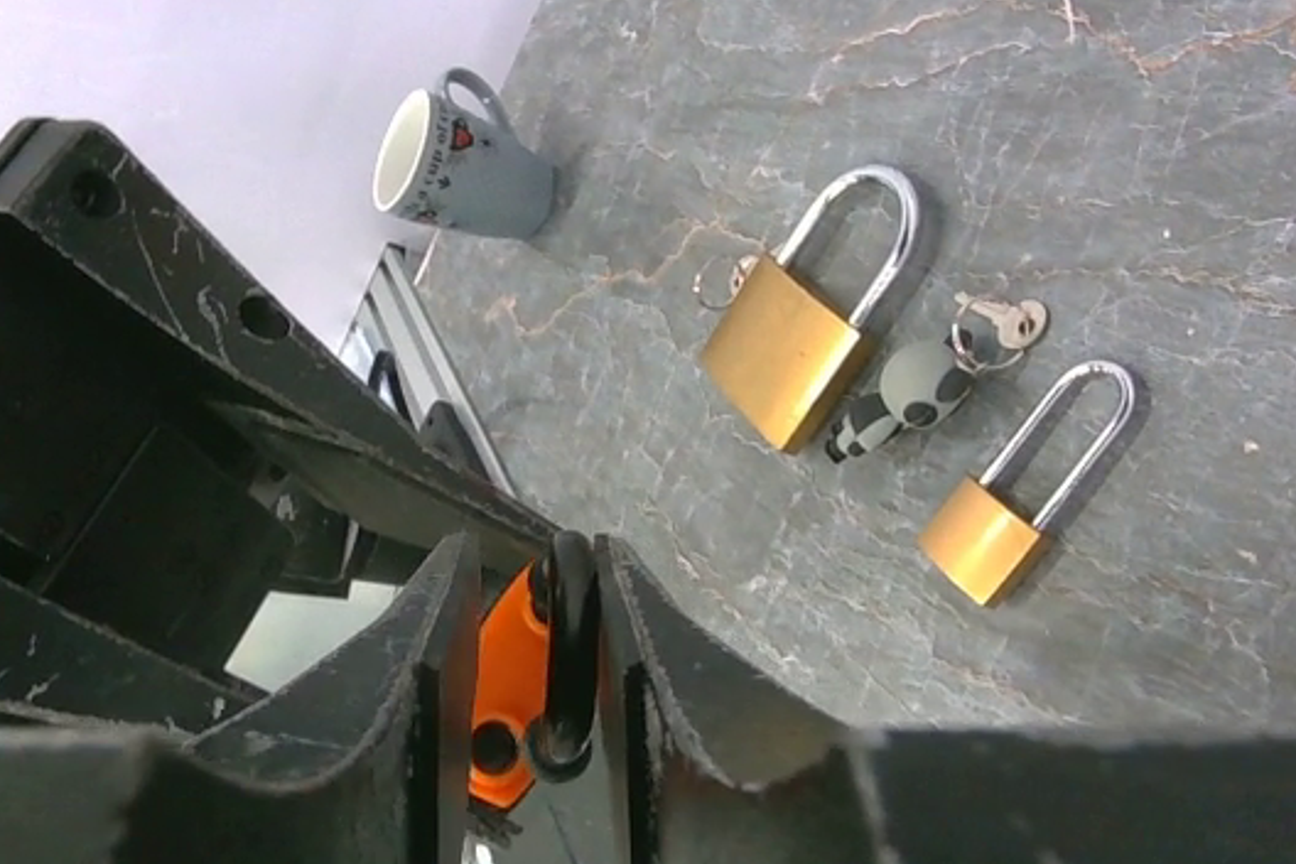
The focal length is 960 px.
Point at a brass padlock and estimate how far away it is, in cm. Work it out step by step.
Position in the image: (978, 541)
Endpoints: (950, 577), (1128, 374)
Span in the image = √((1128 − 950)² + (577 − 374)²) = 270 px
Physical span ≈ 7.2 cm
Distance = focal length × physical span ÷ span in the image = 960 × 7.2 ÷ 270 = 25.6 cm
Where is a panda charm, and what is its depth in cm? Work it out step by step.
Position in the image: (924, 386)
Endpoints: (886, 364), (912, 430)
Span in the image = √((912 − 886)² + (430 − 364)²) = 71 px
Physical span ≈ 2.2 cm
Distance = focal length × physical span ÷ span in the image = 960 × 2.2 ÷ 71 = 29.7 cm
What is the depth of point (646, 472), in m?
0.425
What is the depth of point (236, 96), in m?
0.668
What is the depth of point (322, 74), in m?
0.677
